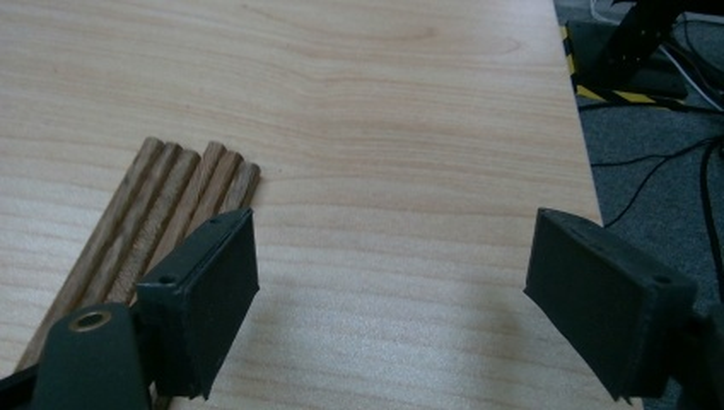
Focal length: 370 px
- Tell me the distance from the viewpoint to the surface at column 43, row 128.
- Maybe 14 cm.
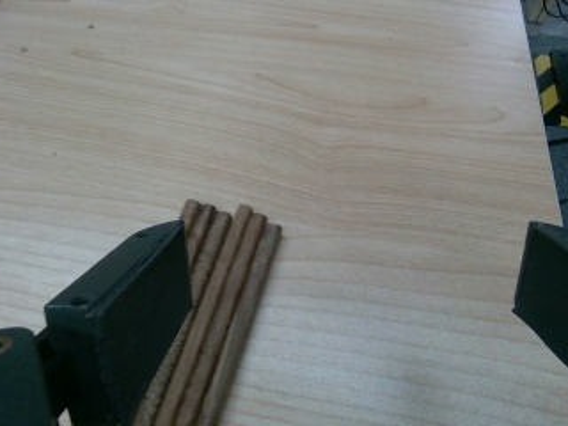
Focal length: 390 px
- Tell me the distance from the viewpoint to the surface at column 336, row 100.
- Maybe 21 cm.
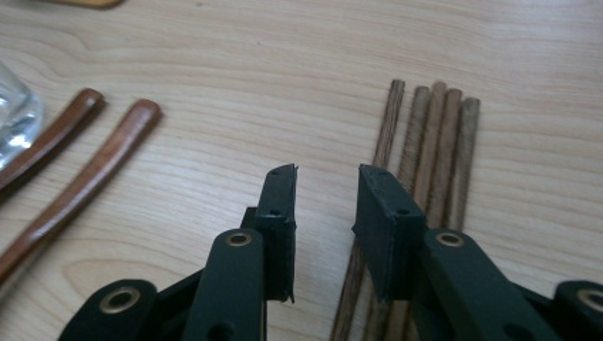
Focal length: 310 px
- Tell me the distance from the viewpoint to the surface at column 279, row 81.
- Maybe 17 cm.
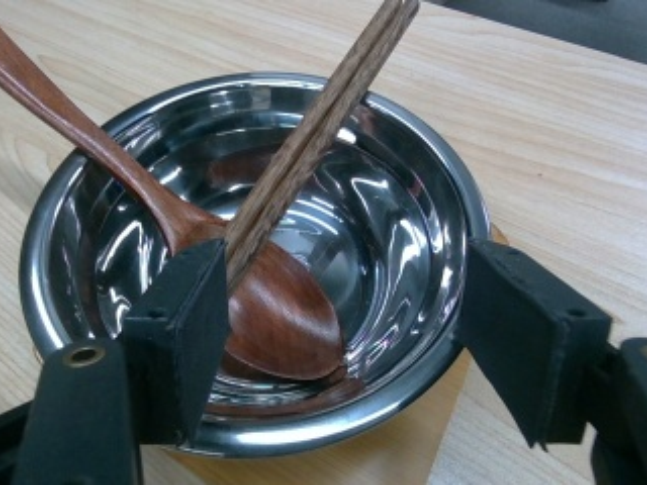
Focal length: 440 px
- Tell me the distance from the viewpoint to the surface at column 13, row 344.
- Maybe 15 cm.
